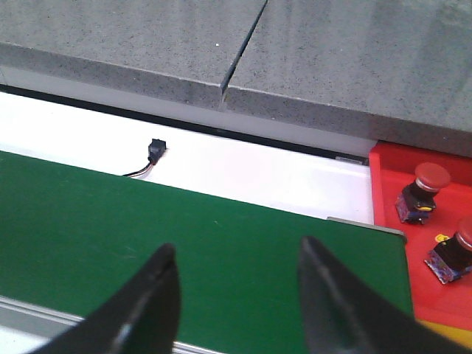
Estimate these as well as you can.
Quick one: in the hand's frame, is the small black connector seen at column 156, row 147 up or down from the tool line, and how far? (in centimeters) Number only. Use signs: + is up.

-8.2

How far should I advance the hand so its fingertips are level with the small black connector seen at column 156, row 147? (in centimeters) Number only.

39.1

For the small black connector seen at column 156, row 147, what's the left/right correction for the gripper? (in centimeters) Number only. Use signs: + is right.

-11.5

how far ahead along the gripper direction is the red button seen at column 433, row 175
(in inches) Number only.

11.4

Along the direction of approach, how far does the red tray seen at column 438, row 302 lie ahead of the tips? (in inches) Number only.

8.5

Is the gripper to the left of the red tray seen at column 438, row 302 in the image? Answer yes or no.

yes

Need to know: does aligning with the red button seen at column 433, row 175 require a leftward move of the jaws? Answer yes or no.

no

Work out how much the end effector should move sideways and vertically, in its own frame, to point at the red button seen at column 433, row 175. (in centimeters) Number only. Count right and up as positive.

[22.1, -8.2]

